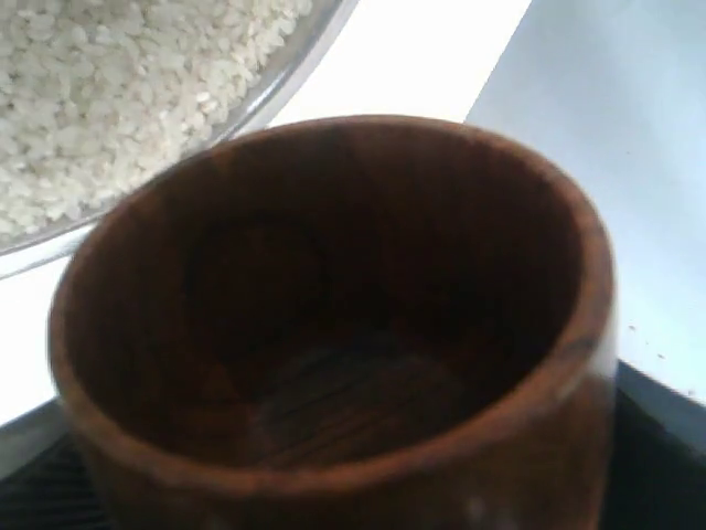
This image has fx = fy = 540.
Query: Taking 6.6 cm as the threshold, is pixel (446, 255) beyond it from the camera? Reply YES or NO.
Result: YES
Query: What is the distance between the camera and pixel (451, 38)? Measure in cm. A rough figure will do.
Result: 26
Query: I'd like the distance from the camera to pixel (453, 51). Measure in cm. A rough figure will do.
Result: 26
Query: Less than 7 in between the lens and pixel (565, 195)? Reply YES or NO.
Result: YES
